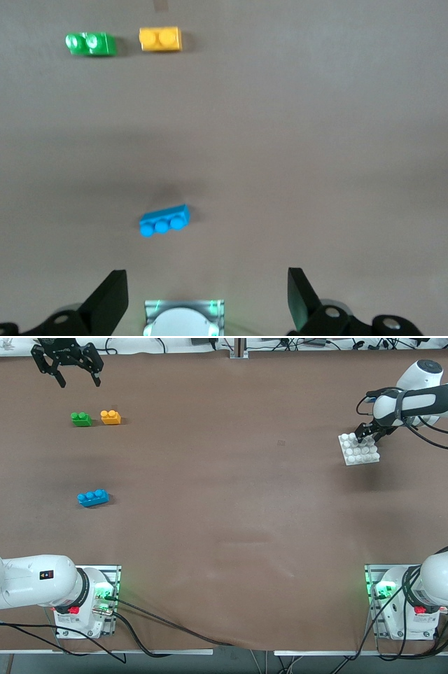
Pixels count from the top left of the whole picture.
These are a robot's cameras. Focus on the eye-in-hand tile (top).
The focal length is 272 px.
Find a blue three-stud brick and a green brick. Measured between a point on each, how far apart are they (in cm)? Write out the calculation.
Blue three-stud brick: at (164, 220), depth: about 54.0 cm
Green brick: at (89, 43), depth: about 42.7 cm
Offset across the image: about 31.4 cm
Depth offset = 54.0 - 42.7 = 11.3 cm
Straight-line distance = sqrt(offset across the image^2 + depth offset^2) = sqrt(31.4^2 + 11.3^2) = 33.4 cm
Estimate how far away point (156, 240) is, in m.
0.60
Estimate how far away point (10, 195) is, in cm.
56.1
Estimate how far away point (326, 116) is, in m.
0.52
